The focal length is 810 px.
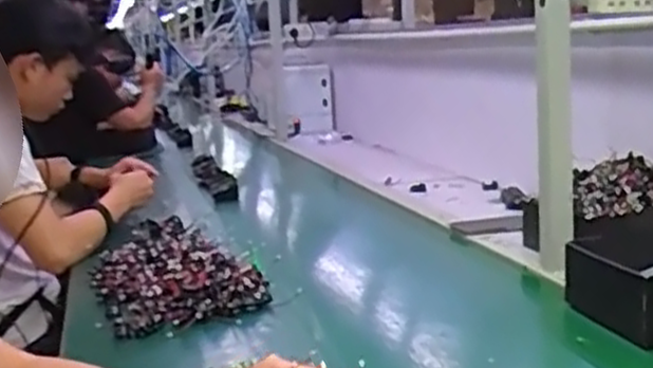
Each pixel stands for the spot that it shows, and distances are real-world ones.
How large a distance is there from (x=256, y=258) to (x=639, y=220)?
23.72 inches

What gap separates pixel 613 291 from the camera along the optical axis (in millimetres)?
1027

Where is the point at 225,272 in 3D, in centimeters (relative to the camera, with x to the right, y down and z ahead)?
(-14.7, 12.9, 118.2)

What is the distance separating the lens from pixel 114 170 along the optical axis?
1842 mm

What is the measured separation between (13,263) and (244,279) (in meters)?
0.569

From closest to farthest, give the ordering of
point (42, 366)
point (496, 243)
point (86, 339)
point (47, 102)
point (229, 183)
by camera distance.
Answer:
point (42, 366), point (86, 339), point (496, 243), point (47, 102), point (229, 183)

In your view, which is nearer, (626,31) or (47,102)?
(626,31)

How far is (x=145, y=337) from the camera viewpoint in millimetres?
1057

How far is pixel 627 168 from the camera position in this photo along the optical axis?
1.369m

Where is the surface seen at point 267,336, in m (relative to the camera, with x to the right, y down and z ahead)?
(-0.078, 0.202, 1.076)

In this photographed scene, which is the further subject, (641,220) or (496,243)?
(496,243)

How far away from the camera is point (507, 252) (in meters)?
1.463

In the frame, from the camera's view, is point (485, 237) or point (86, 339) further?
point (485, 237)

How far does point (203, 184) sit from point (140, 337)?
4.066ft

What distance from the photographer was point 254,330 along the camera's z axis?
106.9cm

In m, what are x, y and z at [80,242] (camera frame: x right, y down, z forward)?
(-0.456, 0.109, 1.509)

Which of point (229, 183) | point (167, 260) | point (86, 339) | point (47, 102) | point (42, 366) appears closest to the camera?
point (42, 366)

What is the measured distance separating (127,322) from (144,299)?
0.061m

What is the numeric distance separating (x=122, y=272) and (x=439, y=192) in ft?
3.160

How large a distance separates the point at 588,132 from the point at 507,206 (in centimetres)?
44.4

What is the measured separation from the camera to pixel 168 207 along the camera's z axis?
1.732 meters

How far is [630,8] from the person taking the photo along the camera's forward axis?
126.5cm

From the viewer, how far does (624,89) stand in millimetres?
1373
